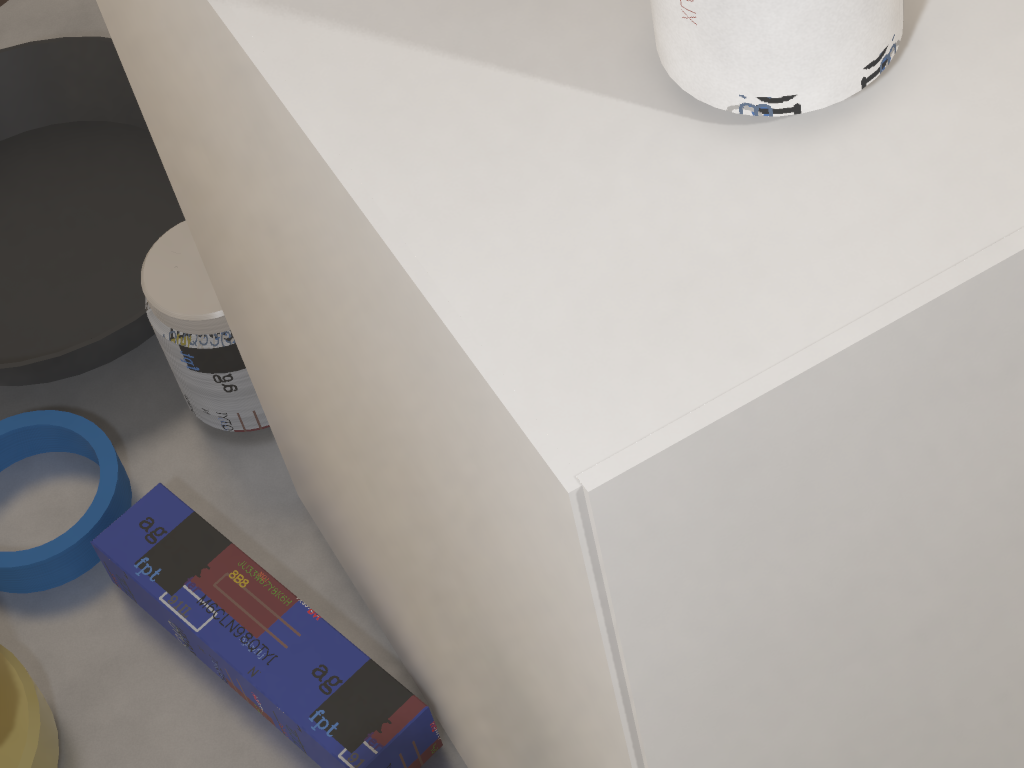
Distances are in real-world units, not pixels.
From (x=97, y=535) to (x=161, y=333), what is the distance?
0.341 ft

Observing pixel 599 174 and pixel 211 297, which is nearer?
pixel 599 174

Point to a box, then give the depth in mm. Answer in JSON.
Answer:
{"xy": [264, 639], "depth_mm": 981}

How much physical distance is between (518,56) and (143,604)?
21.89 inches

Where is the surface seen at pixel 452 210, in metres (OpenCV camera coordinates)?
(-0.014, -0.041, 0.517)

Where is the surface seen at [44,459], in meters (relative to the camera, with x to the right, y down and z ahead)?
(-0.240, 0.039, 1.112)

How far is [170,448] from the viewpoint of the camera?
1.10 metres

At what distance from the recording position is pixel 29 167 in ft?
4.06

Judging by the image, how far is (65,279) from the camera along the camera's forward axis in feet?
3.87

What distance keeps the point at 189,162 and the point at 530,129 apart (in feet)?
0.96

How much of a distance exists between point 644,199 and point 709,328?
1.67 inches

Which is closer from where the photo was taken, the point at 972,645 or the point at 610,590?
the point at 610,590

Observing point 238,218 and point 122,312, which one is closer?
point 238,218

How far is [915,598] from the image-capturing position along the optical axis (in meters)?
0.57

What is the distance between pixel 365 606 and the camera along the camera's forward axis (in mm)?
1028

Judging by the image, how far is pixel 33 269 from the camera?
1188mm

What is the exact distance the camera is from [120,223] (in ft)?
3.93

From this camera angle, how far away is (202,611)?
995 millimetres
